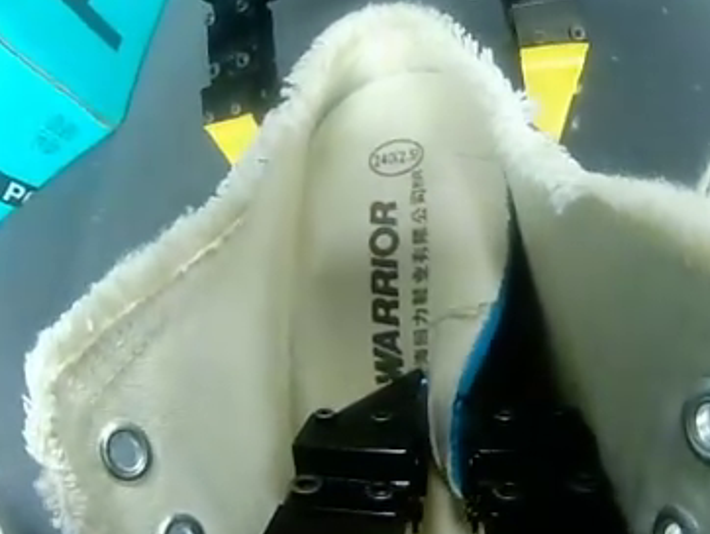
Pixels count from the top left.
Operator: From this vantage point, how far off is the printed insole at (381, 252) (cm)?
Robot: Around 10.6 centimetres
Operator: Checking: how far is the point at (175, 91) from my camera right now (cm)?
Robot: Around 21.6 centimetres
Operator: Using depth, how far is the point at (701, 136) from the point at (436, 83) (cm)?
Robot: Around 9.9 centimetres
